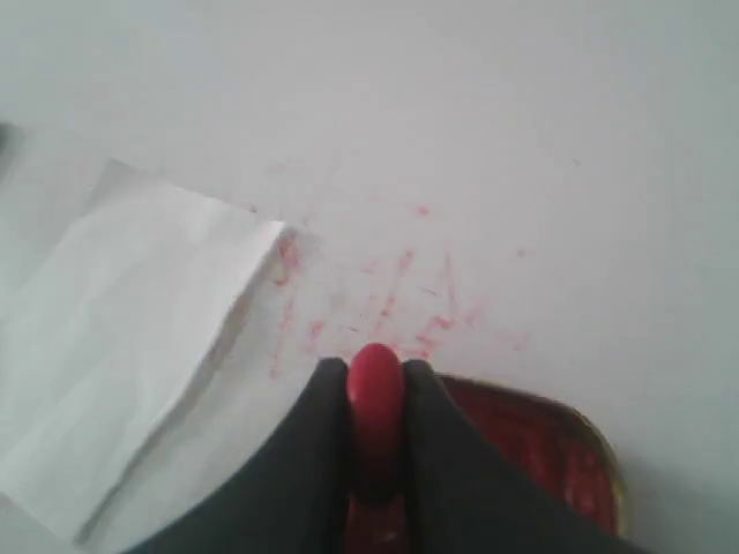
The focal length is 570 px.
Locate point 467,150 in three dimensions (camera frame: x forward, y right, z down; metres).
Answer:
(0.262, 0.045, -0.047)

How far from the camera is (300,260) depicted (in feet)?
0.807

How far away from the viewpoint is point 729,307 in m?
0.199

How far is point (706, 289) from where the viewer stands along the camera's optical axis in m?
0.205

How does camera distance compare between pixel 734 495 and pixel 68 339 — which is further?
pixel 68 339

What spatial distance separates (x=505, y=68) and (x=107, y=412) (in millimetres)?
238

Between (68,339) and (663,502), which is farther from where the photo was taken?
(68,339)

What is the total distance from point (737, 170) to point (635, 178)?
3.8cm

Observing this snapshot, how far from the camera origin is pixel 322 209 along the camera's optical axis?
259 millimetres

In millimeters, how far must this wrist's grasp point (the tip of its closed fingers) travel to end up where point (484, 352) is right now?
96

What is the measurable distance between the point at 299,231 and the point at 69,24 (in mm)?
272

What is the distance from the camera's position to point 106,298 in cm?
25.5

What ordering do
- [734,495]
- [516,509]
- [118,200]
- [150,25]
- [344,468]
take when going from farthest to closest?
[150,25] > [118,200] > [734,495] > [344,468] > [516,509]

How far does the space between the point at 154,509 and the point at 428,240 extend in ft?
0.469

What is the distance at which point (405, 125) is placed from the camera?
0.278 meters

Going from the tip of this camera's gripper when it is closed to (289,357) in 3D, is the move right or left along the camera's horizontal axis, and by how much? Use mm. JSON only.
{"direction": "left", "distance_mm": 32}

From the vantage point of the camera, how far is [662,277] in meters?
0.210

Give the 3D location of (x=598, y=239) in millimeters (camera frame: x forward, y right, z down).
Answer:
(224, 90, -5)

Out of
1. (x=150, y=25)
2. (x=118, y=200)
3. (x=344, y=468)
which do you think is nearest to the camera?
(x=344, y=468)

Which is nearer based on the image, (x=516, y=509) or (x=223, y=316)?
(x=516, y=509)

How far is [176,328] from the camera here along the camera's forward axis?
0.238 metres

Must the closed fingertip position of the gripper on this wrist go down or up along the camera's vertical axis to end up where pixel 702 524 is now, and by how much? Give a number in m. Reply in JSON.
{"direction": "down", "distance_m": 0.045}

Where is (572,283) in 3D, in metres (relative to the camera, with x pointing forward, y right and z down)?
(0.216, 0.077, 0.011)

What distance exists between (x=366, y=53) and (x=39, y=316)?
20.9 cm

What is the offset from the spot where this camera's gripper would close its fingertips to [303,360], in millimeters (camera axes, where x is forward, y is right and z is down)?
(99, -27, 8)

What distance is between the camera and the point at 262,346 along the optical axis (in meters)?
0.227

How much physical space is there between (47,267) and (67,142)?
88mm
